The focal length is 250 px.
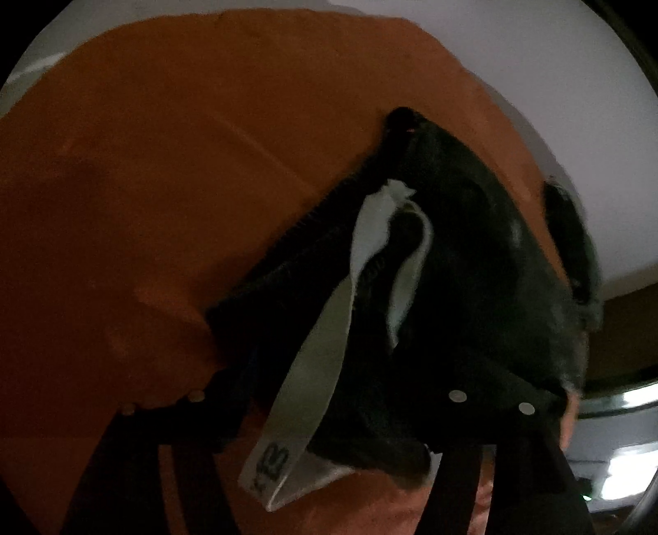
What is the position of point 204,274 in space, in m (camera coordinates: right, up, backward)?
(-0.088, 0.001, -0.165)

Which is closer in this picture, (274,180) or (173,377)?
(173,377)

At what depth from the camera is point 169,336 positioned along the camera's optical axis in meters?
0.143

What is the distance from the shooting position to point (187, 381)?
0.140 meters

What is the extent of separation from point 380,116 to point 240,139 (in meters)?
0.201

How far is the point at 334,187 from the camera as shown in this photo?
9.03 inches

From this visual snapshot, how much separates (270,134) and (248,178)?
0.187 ft

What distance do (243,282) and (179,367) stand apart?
77 millimetres

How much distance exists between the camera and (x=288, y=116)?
22.3 cm

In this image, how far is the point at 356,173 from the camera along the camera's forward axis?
9.70 inches

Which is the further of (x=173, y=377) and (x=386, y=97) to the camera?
(x=386, y=97)

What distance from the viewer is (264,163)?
0.201 meters

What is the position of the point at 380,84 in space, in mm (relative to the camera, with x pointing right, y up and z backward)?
(85, 311, -317)

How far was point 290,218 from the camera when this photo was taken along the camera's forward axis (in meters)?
0.205

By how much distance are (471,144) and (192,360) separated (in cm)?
55.7

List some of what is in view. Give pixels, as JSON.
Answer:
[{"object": "orange bed cover", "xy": [165, 165]}, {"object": "dark knitted garment", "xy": [473, 264]}]

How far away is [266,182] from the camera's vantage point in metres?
0.199

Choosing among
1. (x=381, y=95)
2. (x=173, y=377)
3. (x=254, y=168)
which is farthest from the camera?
(x=381, y=95)
